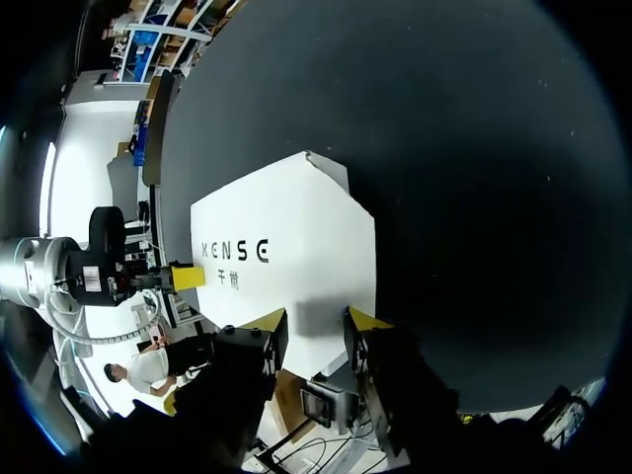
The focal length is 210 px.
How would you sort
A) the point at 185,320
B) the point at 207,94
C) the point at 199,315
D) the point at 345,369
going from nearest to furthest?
the point at 345,369 → the point at 207,94 → the point at 185,320 → the point at 199,315

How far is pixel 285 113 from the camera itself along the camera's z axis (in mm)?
166

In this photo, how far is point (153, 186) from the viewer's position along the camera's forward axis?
102.5 centimetres

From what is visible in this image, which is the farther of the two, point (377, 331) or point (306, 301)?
point (306, 301)

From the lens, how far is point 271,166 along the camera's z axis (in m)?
0.128

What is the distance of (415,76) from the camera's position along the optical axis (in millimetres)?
94

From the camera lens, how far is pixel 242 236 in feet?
0.501

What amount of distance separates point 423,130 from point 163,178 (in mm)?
770

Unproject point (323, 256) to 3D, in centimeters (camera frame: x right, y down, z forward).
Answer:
(0.3, 1.0, 11.4)

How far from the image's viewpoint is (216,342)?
0.071 metres

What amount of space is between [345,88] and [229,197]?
0.130 m

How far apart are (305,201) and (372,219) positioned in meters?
0.040

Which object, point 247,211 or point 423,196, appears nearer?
point 423,196

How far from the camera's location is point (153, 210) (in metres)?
1.030

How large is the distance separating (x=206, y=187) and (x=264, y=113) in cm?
16.0

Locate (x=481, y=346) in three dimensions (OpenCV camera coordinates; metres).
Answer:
(0.102, 0.068, 0.086)

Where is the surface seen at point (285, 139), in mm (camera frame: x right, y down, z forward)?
(-29, -87, 169)

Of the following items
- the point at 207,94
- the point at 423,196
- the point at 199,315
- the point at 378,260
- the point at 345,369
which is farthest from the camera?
the point at 199,315

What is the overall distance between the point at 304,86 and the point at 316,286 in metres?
0.167

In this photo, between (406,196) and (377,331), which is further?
(406,196)

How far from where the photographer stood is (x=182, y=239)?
0.403 metres

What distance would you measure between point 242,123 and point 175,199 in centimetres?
34.9

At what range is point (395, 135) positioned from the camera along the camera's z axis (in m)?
0.112
